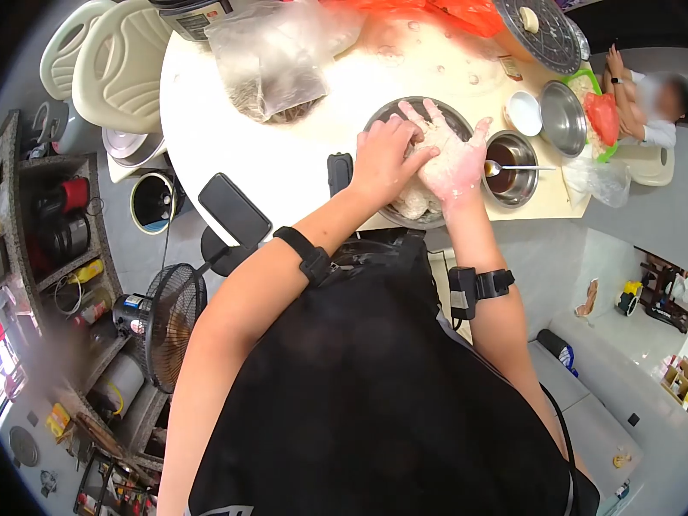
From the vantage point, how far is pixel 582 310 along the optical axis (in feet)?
5.233

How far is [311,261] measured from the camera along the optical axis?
0.290 m

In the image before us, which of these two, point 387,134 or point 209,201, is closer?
point 387,134

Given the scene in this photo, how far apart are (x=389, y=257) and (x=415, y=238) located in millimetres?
58

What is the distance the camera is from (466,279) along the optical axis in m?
0.304

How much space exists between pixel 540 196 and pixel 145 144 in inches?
51.50

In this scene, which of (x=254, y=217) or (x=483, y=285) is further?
(x=254, y=217)

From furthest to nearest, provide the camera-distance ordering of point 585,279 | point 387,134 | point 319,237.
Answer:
point 585,279, point 387,134, point 319,237

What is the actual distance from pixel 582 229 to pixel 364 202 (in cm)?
210.4

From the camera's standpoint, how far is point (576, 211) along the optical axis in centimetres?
58.0

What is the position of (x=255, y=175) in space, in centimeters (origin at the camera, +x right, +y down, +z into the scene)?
(-17.9, -16.5, 49.3)

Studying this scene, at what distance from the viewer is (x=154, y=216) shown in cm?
99.4

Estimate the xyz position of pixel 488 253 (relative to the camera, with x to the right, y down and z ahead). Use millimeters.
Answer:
(193, -8, 318)

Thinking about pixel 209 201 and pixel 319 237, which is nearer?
pixel 319 237

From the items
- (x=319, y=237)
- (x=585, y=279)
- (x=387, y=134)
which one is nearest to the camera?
(x=319, y=237)

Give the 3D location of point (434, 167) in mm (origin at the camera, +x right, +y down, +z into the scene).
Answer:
(127, -131, 346)

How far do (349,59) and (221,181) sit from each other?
1.189ft

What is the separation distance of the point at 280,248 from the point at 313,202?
25.4 centimetres

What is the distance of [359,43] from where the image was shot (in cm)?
42.0

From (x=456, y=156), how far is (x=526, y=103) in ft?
1.154

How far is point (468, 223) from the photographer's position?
33.0 centimetres

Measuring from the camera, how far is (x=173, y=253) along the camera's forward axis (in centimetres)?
117.5

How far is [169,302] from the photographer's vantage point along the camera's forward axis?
0.615 meters
